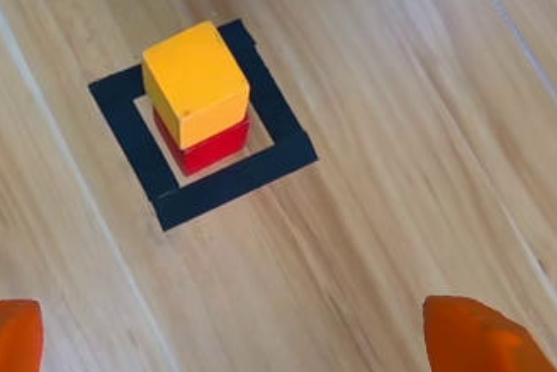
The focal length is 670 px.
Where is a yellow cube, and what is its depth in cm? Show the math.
Location: (196, 84)
Endpoints: (172, 37), (219, 131)
Span in pixels = sqrt((219 - 172)**2 + (131 - 37)**2) = 105 px
Actual span ~ 5.1 cm
Depth = focal length * actual span / span in pixels = 670 * 5.1 / 105 = 32.5 cm
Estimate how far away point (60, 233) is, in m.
0.380
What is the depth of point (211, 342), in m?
0.373
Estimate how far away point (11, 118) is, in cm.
39.1
